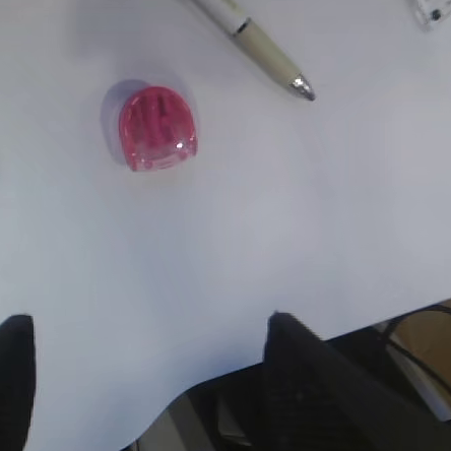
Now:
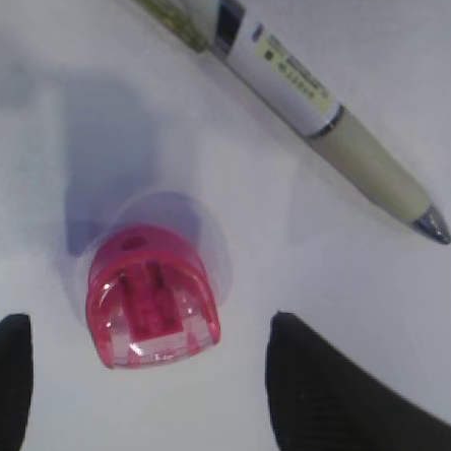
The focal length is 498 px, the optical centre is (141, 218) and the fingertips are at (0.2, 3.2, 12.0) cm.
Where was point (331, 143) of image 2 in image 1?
[244, 37]
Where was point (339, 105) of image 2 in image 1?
[247, 16]
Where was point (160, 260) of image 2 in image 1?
[164, 94]
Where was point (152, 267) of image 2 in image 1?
[159, 98]
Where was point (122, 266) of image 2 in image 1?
[143, 97]
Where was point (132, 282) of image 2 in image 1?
[148, 108]
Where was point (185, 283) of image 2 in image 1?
[177, 109]
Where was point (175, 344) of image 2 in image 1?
[172, 151]
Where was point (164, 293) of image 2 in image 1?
[165, 117]
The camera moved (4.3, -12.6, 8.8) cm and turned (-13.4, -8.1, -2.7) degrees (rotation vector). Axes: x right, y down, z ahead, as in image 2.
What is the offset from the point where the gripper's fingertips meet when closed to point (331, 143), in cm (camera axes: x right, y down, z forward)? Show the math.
In image 1: (244, 37)
Lens distortion: small
With the camera's turn undone = (244, 37) rotated by (13.4, 8.1, 2.7) degrees = (352, -115)
Parallax in y = -115 − 143 = -258 px
Pixels from centre = -115 − 218 = -333 px
Depth = (focal length × move down − pixels from centre × move ahead) / parallax = (498 × (-12.6) − (-333) × 8.8) / (-258) = (-6274.8 − (-2930.4)) / (-258) = -3344.4 / (-258) = 13.0 cm
Right of the camera = (x − centre x) × depth / focal length = (331 − 141) × 13.0 / 498 = 5.0 cm
Down from the camera = (y − centre y) × depth / focal length = (143 − 218) × 13.0 / 498 = -2.0 cm
From the fingertips = (right, down, depth) − fingertips = (5.0, -2.0, 13.0) − (0.2, 3.2, 12.0) = (4.8, -5.2, 1.0) cm
Is that point where the fingertips would close? no
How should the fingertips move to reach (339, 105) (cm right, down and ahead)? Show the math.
In image 1: (247, 16)
Lens distortion: small
With the camera's turn undone = (247, 16) rotated by (13.4, 8.1, 2.7) degrees = (359, -143)
Parallax in y = -143 − 105 = -248 px
Pixels from centre = -143 − 218 = -361 px
Depth = (focal length × move down − pixels from centre × move ahead) / parallax = (498 × (-12.6) − (-361) × 8.8) / (-248) = (-6274.8 − (-3176.8)) / (-248) = -3098 / (-248) = 12.5 cm
Right of the camera = (x − centre x) × depth / focal length = (339 − 141) × 12.5 / 498 = 5.0 cm
Down from the camera = (y − centre y) × depth / focal length = (105 − 218) × 12.5 / 498 = -2.8 cm
From the fingertips = (right, down, depth) − fingertips = (5.0, -2.8, 12.5) − (0.2, 3.2, 12.0) = (4.8, -6.0, 0.5) cm
Is that point where the fingertips would close? no
